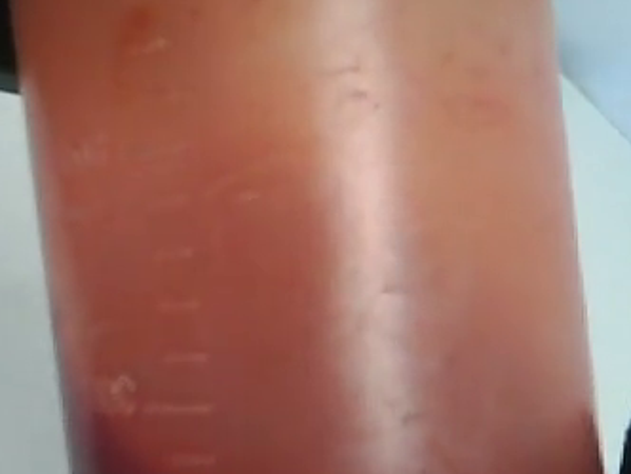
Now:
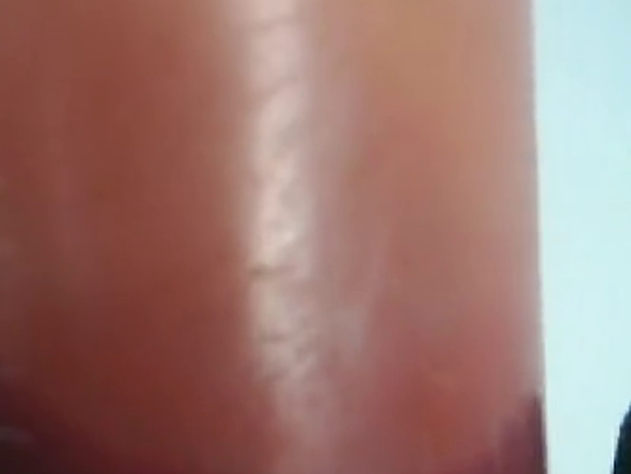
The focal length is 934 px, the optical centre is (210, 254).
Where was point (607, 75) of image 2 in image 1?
[628, 277]
